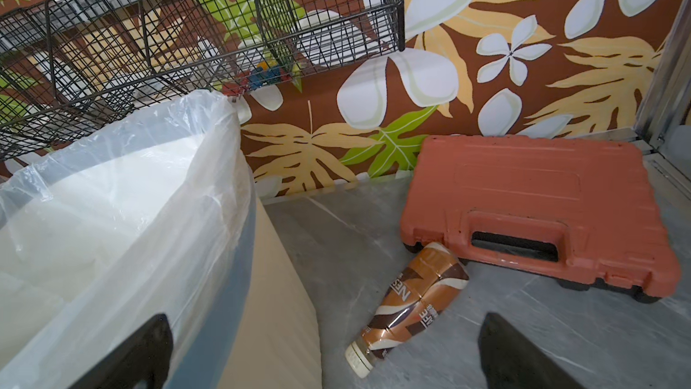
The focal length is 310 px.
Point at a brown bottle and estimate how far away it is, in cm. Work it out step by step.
Pixel: (429, 283)
Edges: (353, 369), (454, 256)
Apparent size = sqrt((454 - 353)**2 + (369 - 256)**2) = 152 px
True size ~ 16.3 cm
Depth = focal length * true size / apparent size = 310 * 16.3 / 152 = 33.2 cm
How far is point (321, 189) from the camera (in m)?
0.590
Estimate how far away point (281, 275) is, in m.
0.302
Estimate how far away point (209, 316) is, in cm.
14.1
